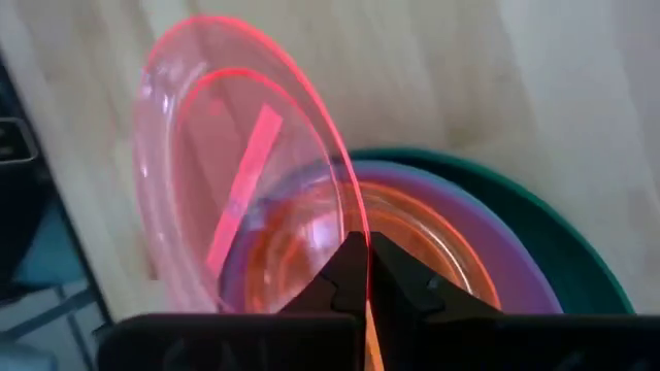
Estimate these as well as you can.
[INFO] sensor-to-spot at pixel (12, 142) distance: 11.7 inches.
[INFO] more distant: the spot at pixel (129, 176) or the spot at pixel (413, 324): The spot at pixel (129, 176).
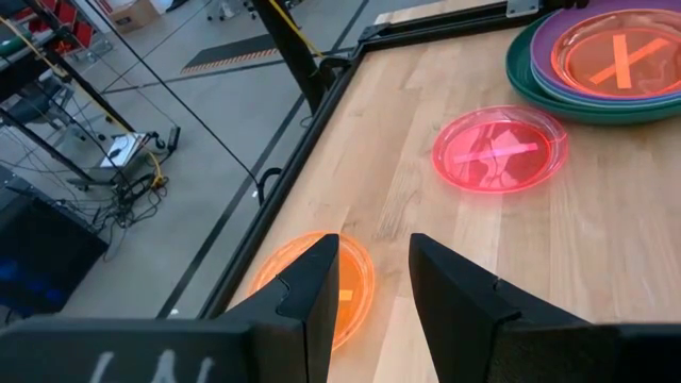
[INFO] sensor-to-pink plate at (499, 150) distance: 17.5 inches.
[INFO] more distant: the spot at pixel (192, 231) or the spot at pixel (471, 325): The spot at pixel (192, 231).
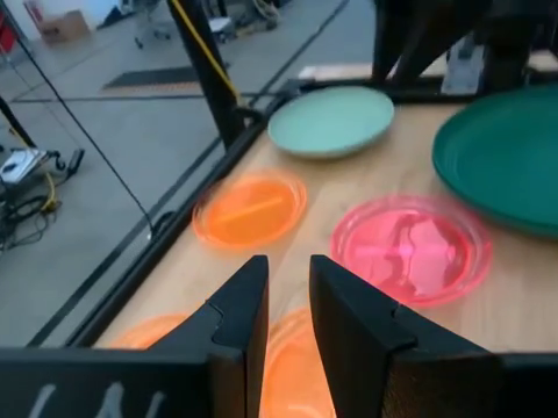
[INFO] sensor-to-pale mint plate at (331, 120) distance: 25.4 inches.
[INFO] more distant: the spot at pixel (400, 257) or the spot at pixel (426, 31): The spot at pixel (400, 257).
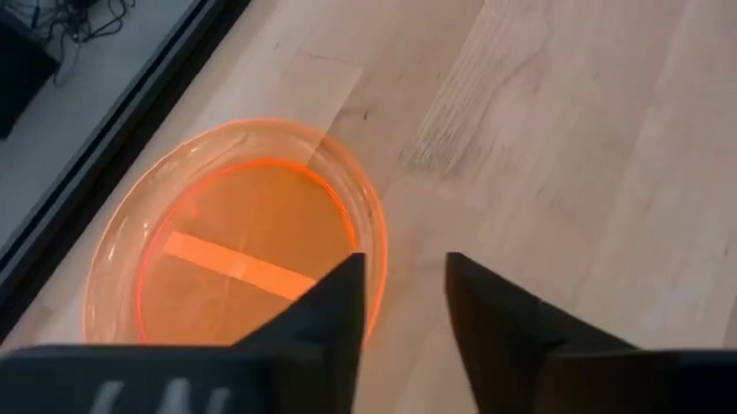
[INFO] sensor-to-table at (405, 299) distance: 6.5 inches.
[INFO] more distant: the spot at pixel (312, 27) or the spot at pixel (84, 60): The spot at pixel (84, 60).
